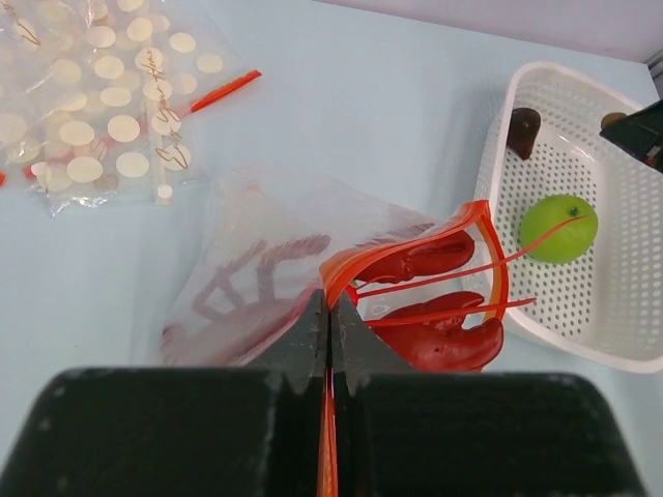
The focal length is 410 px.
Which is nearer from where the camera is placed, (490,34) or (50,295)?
(50,295)

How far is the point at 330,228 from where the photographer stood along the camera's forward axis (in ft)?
1.459

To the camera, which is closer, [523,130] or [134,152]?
[134,152]

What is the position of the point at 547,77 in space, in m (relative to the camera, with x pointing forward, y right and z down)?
(0.509, 0.269, -0.221)

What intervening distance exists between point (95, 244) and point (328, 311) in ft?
1.129

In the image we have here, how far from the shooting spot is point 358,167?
1.576ft

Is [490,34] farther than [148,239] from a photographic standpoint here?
Yes

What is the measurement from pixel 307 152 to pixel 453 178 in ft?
0.614

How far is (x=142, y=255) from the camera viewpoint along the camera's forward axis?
0.388 metres

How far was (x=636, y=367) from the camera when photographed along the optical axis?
15.13 inches

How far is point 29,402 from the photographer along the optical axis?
1.083ft

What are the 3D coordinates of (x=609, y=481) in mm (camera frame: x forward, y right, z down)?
(29, 20, 17)

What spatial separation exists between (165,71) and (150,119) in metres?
0.065

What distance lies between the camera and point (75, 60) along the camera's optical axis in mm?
423

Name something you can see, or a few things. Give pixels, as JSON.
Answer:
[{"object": "clear zip-top bag", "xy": [264, 254]}, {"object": "red zipper strip", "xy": [457, 223]}, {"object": "red toy lobster", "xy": [456, 342]}]

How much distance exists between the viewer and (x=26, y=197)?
0.379 metres

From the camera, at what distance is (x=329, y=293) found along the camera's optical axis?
5.36 inches

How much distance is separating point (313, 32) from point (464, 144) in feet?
0.815
